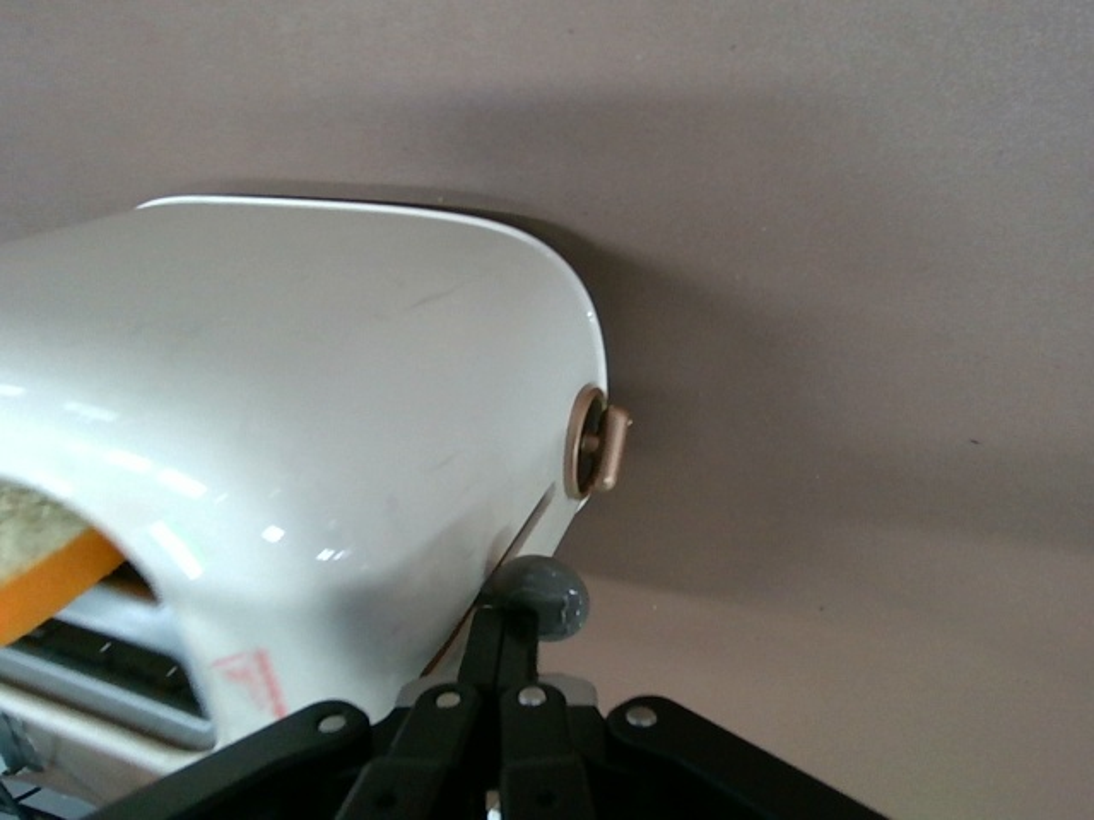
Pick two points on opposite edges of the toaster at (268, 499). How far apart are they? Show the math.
Actual size ~ 14.2 cm
Edges: (55, 499), (585, 499)
Apparent size = 585 - 55 = 530 px
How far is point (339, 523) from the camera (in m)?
0.125
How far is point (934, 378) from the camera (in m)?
0.219
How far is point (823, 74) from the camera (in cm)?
19.1
